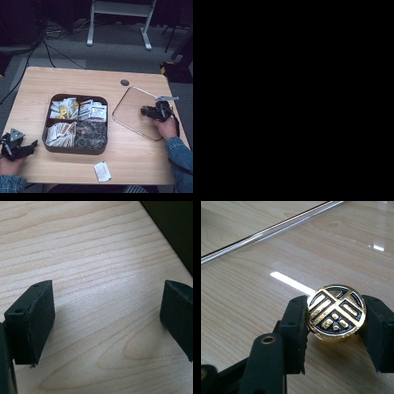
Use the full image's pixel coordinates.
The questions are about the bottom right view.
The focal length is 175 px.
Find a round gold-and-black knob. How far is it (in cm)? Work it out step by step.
Pixel: (336, 312)
Edge pixels: (309, 314), (366, 310)
Apparent size = √((366 − 309)² + (314 − 310)²) = 57 px
Physical size ≈ 3.0 cm
Depth = focal length × physical size / apparent size = 175 × 3.0 / 57 = 9.2 cm
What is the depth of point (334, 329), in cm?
8.7
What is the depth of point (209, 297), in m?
0.147
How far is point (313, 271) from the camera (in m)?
0.146
